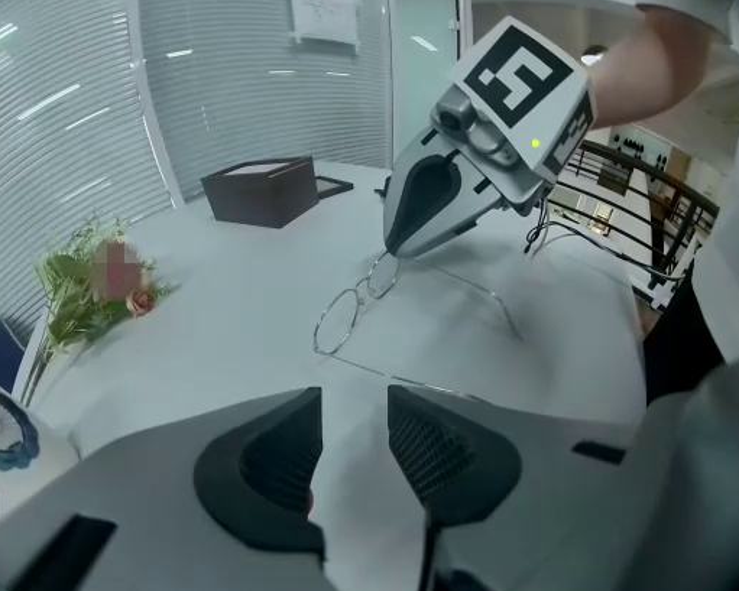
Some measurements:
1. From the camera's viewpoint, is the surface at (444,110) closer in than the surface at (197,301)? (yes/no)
Yes.
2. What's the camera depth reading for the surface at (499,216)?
36.6 cm.
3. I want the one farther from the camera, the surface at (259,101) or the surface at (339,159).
The surface at (339,159).
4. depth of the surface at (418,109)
110.7 cm.
